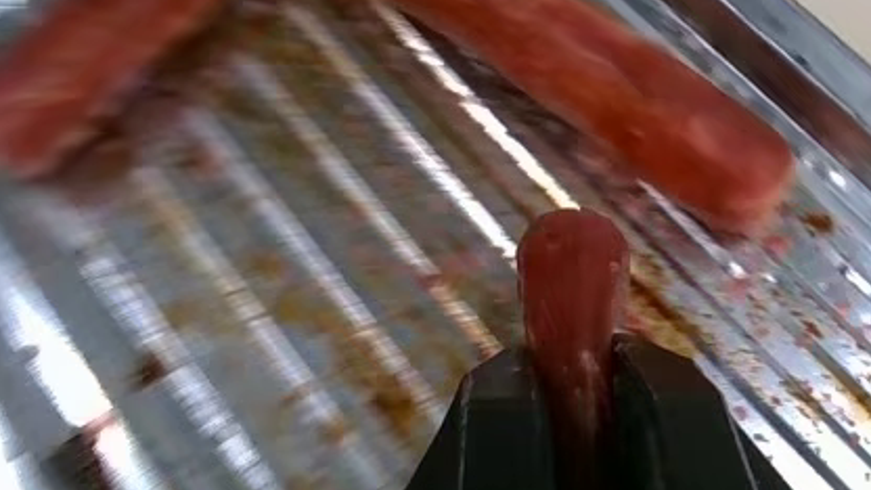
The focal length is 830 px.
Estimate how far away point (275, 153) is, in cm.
14.3
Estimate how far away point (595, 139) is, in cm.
14.3
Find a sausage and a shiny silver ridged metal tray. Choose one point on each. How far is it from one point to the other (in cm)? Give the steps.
Sausage: at (696, 143), depth: about 13.3 cm
Shiny silver ridged metal tray: at (258, 290), depth: about 13.4 cm
Difference in the image plane: about 7.4 cm
Depth difference = 13.4 - 13.3 = 0.1 cm
Distance = sqrt(difference in the image plane^2 + depth difference^2) = sqrt(7.4^2 + 0.1^2) = 7.4 cm
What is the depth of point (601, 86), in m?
0.136
